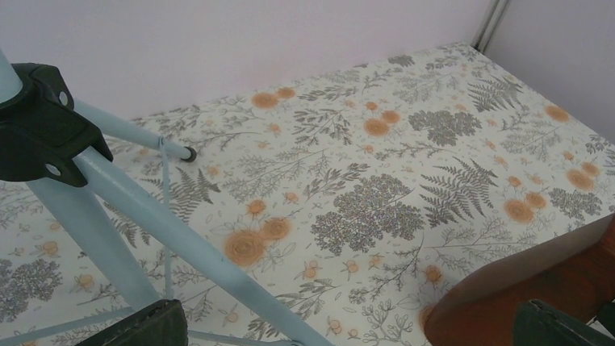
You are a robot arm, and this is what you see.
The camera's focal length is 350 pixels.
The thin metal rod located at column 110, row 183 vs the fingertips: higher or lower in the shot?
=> higher
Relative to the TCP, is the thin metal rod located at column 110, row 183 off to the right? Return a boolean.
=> false
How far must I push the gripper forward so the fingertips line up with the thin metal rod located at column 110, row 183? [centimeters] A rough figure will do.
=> 5 centimeters
